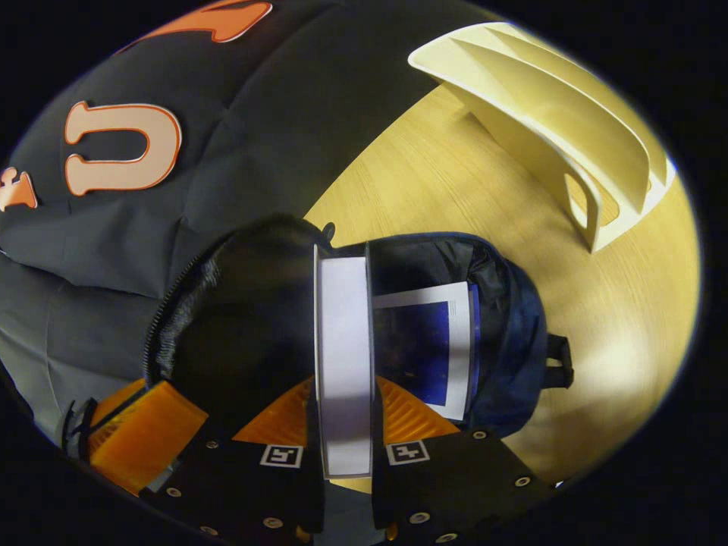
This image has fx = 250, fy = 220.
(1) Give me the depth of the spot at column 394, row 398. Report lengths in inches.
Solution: 4.5 inches
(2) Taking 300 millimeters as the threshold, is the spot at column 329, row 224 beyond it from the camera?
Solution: yes
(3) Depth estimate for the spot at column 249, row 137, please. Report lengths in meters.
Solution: 0.350 meters
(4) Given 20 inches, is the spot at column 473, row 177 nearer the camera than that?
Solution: yes
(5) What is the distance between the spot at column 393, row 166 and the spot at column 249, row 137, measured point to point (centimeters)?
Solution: 28.1 centimeters
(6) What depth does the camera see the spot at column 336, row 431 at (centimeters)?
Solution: 11.2 centimeters
